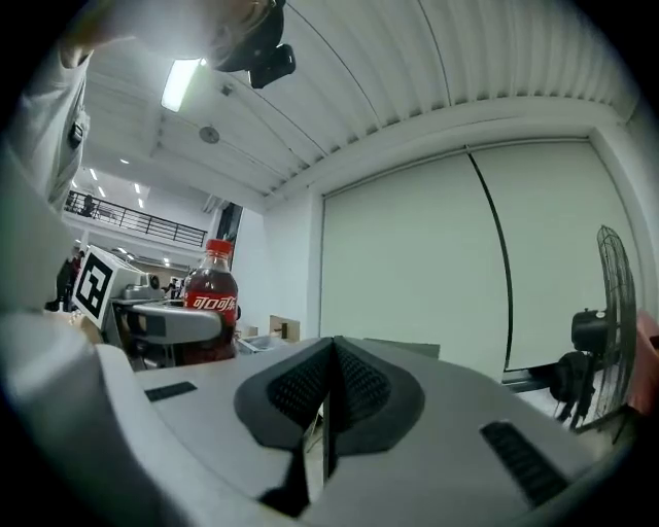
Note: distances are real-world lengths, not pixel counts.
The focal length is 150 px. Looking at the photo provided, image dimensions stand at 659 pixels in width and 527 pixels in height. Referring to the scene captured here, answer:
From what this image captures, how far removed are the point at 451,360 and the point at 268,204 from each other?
2940 mm

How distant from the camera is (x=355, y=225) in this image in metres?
1.57

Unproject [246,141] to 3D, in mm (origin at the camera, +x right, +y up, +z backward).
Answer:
(-941, 1333, -1341)

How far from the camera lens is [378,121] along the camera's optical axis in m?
1.16

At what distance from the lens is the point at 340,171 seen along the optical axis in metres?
1.57

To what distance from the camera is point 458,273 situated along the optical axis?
0.96m

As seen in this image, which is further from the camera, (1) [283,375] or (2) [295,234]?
(2) [295,234]

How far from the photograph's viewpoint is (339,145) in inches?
58.85

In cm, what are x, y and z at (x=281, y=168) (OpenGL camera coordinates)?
(-65.4, 122.6, -180.7)

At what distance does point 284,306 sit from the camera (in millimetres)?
1741

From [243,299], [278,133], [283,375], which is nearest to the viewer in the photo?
[283,375]

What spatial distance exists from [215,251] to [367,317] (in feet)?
4.48

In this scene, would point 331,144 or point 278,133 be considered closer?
point 278,133

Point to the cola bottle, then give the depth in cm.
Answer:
(210, 304), 12.4 cm

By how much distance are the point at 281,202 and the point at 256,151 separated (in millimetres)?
810

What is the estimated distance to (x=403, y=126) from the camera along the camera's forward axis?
111.5cm

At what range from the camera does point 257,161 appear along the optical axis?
164.2 centimetres

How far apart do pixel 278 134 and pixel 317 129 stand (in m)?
0.42
